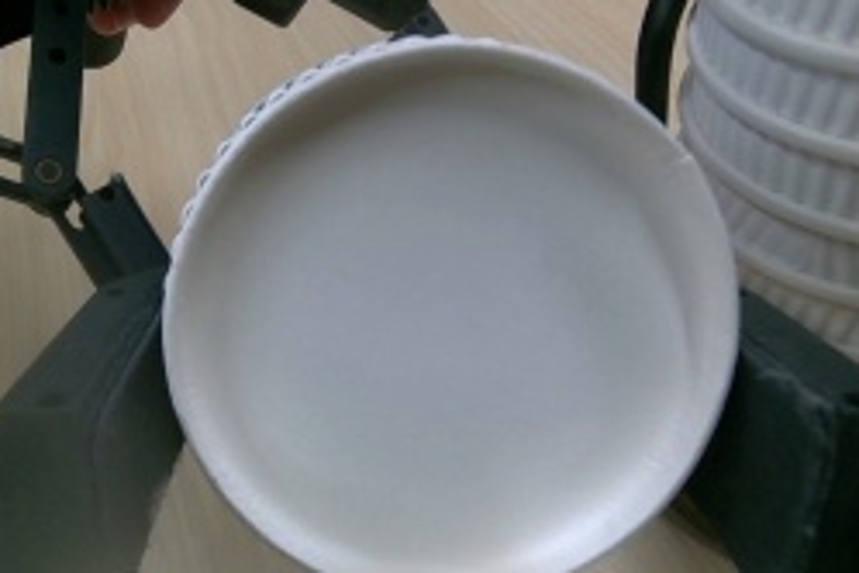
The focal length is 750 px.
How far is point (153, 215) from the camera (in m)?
0.34
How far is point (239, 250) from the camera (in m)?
0.08
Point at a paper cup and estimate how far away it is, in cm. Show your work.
Position in the image: (453, 302)
Edges: (173, 251), (726, 389)
Size in the image = √((726 − 173)² + (389 − 251)²) = 570 px
Actual size ≈ 5.9 cm
Depth = focal length × actual size ÷ size in the image = 750 × 5.9 ÷ 570 = 7.8 cm
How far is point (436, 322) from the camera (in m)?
0.08
